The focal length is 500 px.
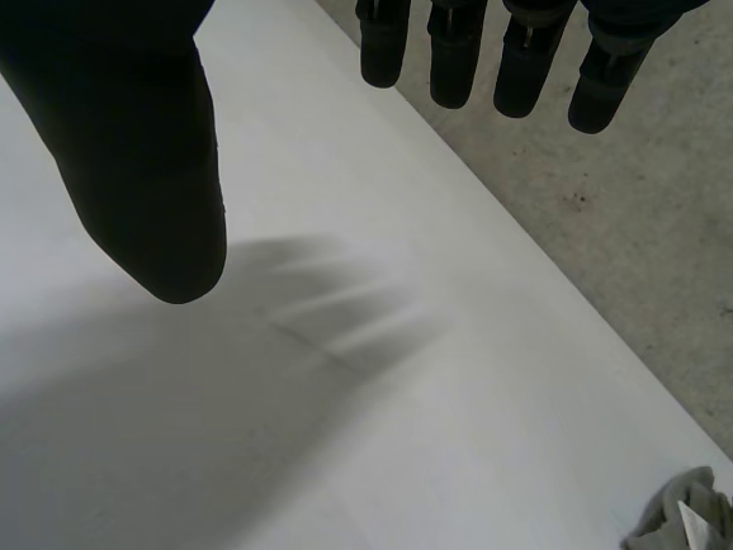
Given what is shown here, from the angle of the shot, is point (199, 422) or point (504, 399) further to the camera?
point (504, 399)

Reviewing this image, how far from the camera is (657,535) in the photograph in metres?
0.254

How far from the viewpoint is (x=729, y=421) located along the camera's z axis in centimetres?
57.0

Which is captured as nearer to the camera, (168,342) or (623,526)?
(168,342)

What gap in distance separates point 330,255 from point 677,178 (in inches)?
19.11

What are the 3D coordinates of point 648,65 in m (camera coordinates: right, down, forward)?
(0.320, -0.238, 0.567)

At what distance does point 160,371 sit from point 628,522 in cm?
27.8

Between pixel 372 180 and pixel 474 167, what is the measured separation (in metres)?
0.337

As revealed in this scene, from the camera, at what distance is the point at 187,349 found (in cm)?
16.9

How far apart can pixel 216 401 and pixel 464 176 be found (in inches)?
20.56

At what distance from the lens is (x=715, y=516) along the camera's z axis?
0.321 meters

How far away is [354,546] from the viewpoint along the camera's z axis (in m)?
0.158

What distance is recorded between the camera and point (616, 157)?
23.41 inches

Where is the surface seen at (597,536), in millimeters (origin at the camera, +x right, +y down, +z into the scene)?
(120, 136, 257)

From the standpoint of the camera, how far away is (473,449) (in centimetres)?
23.6

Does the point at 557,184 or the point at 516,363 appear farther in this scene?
the point at 557,184

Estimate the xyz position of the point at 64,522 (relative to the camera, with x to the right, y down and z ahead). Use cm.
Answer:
(-7.1, 5.8, 11.4)

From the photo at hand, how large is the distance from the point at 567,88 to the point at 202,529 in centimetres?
63.4

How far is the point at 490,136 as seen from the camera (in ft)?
2.188

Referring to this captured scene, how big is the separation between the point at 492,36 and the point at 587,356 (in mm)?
431

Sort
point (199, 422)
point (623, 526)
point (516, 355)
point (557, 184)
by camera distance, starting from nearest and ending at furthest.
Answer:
point (199, 422) → point (623, 526) → point (516, 355) → point (557, 184)

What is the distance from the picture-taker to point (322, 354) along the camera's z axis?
0.212m

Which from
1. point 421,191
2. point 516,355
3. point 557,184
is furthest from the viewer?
point 557,184
